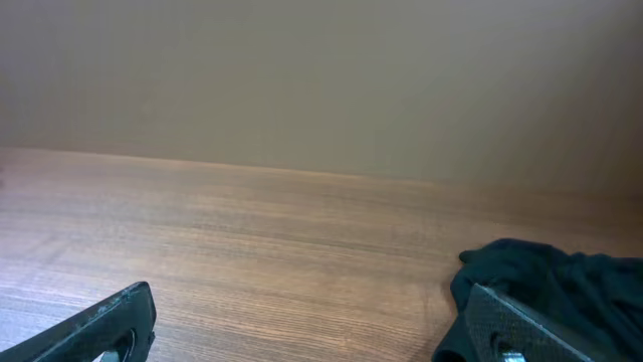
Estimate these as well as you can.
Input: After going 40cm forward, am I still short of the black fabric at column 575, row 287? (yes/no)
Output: no
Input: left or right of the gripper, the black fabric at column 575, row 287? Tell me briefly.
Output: right
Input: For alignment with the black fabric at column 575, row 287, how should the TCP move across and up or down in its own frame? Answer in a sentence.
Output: The gripper should go 24.4cm right and 14.9cm down.
